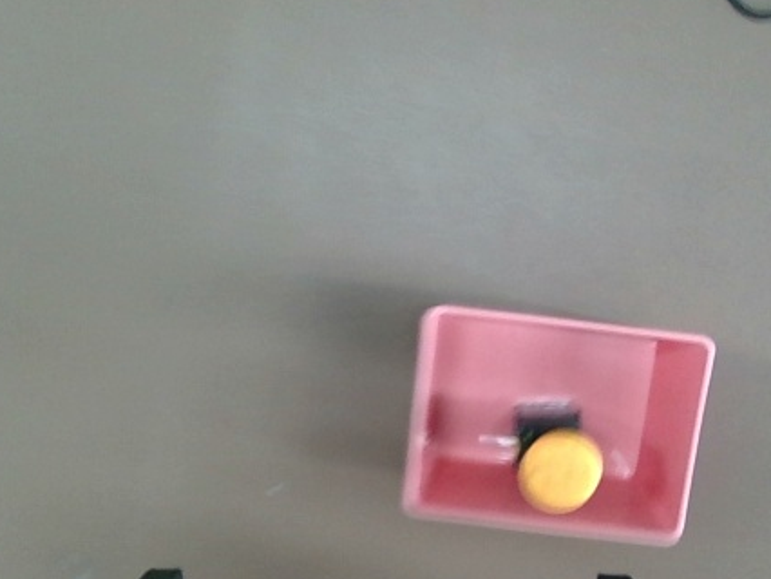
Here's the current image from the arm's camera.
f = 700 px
**which is wider irl, the yellow button or the pink box at <637, 380>?**
pink box

**Which vertical direction in the frame gets the yellow button over to the pink box at <637, 380>?**
up

**The camera is staying still. Which way should the pink box at <637, 380> move so it's centred from side to side in the photo?**
left

**Keeping the camera still, which direction would the yellow button have to move to be centred left-to-right in the image? Answer left or right.**
left

